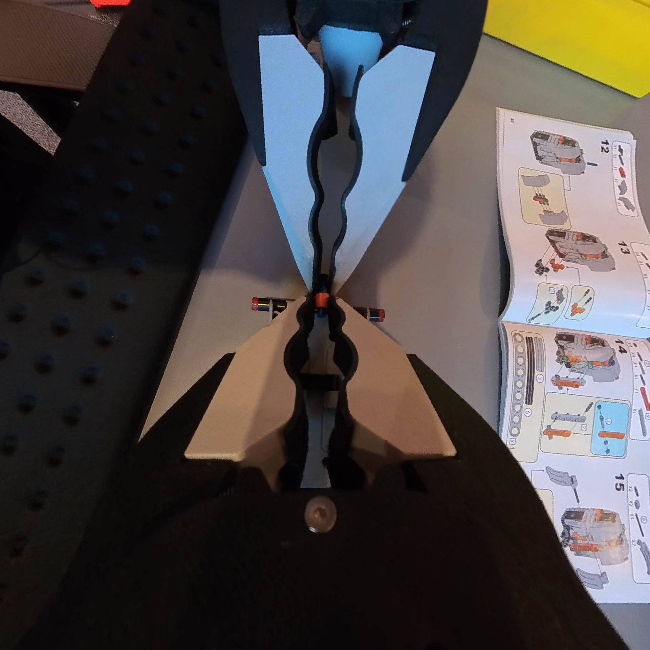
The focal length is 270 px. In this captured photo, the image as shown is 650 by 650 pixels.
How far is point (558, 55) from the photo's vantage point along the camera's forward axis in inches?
9.22

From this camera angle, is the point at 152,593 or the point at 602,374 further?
the point at 602,374

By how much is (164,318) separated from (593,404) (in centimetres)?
29.9

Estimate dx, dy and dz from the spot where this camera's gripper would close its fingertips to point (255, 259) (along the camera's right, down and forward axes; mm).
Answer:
(-47, -33, 36)

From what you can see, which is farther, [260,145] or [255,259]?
[255,259]

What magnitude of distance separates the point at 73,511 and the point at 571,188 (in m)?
0.401

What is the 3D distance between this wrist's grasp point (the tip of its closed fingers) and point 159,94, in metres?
0.171

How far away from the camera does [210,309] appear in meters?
0.181

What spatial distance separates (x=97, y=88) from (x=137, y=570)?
9.90 inches

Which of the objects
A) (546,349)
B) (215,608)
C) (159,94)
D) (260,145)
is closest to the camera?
(215,608)

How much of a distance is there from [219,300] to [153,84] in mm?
143

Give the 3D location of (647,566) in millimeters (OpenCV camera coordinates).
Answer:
(226, 169, 191)

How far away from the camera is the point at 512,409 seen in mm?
189

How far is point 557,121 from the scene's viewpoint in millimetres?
233

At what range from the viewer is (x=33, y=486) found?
0.455ft

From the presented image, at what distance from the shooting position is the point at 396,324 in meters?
0.195

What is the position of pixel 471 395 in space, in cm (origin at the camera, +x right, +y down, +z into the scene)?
(10.5, 5.1, 19.5)

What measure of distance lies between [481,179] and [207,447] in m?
0.262

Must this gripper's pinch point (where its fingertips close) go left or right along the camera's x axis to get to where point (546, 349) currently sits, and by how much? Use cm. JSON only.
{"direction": "right", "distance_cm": 16.1}

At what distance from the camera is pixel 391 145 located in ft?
0.357

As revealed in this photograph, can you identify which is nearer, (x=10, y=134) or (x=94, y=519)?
(x=94, y=519)

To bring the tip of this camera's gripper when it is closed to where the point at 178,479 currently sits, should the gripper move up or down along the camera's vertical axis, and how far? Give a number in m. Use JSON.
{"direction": "down", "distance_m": 0.047}

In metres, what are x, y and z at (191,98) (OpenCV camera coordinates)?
(-0.087, -0.147, 0.177)

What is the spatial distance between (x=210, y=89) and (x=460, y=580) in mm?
257

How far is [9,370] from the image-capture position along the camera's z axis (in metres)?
0.144

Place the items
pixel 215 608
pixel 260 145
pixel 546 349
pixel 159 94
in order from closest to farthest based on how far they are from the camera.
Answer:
pixel 215 608 < pixel 260 145 < pixel 159 94 < pixel 546 349

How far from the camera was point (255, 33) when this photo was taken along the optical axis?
9.7 cm
